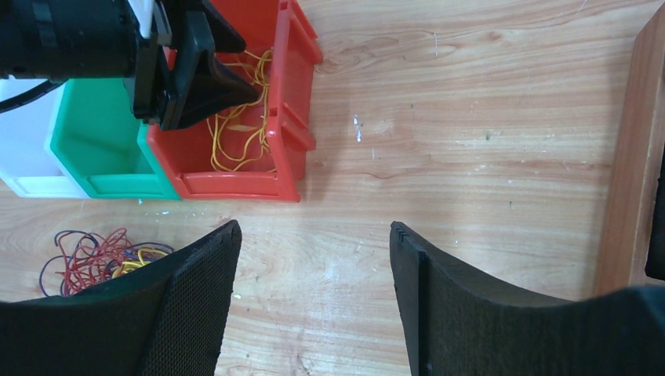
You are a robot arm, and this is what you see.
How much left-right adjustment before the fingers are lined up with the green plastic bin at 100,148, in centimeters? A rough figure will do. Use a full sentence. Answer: Relative to the jaws, the side-to-side position of the green plastic bin at 100,148 is 24 cm to the left.
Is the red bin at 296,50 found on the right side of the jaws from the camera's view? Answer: no
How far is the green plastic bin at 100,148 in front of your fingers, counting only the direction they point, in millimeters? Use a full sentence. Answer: The forward offset of the green plastic bin at 100,148 from the gripper's fingertips along the gripper's axis is 176 mm.
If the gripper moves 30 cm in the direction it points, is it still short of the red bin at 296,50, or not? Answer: no
